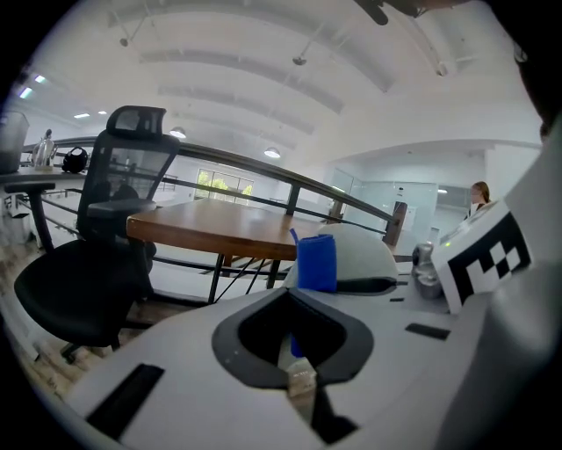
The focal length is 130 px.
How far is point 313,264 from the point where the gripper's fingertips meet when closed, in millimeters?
32

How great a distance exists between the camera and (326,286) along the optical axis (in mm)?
129

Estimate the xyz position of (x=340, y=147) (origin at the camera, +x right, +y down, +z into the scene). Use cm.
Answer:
(134.7, -179.9, 270.2)

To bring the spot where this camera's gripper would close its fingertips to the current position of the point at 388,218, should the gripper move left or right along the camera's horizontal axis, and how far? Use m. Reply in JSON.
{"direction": "right", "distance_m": 1.242}

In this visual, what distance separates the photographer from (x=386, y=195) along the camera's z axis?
323.2 centimetres

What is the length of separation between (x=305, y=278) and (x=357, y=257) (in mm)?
140

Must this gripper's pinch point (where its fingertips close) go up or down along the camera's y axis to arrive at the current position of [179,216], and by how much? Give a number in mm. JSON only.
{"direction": "up", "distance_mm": 66}

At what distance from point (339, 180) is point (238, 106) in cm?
394.5

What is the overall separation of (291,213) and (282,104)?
3.927 metres

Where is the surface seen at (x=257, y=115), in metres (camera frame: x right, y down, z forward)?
(-0.801, -3.530, 3.566)

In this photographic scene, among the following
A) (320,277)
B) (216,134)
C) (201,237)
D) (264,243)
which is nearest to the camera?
(320,277)

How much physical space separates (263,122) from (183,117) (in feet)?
9.855

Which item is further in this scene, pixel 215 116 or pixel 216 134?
pixel 216 134

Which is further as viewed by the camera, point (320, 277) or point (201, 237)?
point (201, 237)

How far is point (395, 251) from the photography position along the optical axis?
0.431 meters

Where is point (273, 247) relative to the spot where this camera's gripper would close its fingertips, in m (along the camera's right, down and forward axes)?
(-0.021, -0.019, 0.086)

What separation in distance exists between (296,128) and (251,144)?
81.48 inches

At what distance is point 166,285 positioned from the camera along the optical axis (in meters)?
0.670

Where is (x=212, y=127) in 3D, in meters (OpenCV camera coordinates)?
(-2.669, -3.709, 4.101)

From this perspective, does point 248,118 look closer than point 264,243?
No

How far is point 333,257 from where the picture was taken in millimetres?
133

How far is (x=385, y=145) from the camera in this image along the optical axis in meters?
1.650

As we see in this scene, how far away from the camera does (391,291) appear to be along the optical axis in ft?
0.292

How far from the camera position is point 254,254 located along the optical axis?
0.188 m

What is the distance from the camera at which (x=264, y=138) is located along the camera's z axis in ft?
15.325

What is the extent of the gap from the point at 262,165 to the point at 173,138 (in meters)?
0.505

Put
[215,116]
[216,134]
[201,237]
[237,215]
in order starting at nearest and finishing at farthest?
[201,237], [237,215], [215,116], [216,134]
